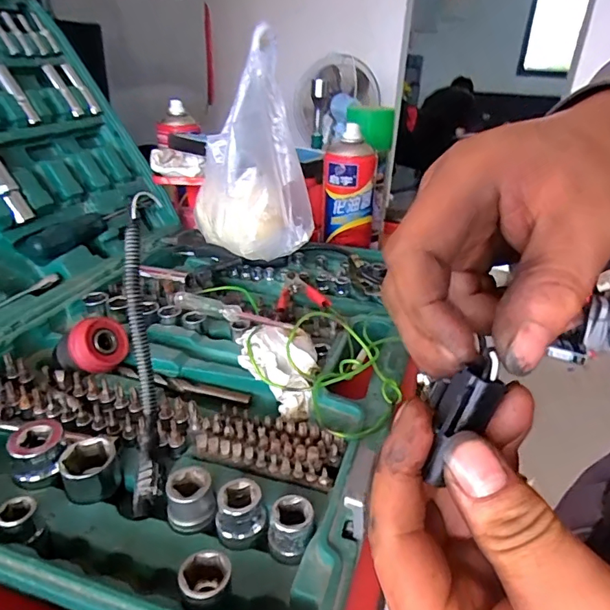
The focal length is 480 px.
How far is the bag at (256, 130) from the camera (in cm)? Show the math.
Edge pixels: (255, 28), (301, 247)
Real span ≈ 23.3 cm
Span in pixels = √((301 - 255)² + (247 - 28)²) = 224 px
Depth = focal length · real span / span in pixels = 480 · 23.3 / 224 = 49.9 cm
